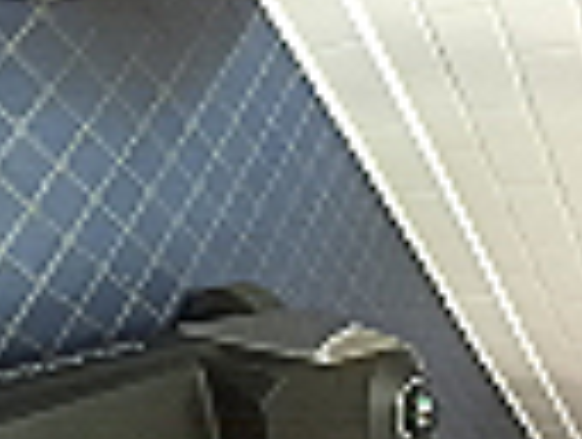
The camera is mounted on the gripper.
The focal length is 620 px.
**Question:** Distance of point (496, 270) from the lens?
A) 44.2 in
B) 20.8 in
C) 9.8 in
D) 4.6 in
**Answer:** A

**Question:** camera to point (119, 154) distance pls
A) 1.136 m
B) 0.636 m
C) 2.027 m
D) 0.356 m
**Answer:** B

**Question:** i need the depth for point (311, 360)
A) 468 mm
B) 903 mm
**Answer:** A

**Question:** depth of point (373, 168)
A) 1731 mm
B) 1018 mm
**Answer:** B

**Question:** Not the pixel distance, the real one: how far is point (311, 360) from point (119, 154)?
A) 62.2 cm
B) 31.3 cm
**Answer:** B

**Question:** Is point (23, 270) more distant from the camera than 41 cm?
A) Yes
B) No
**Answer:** A

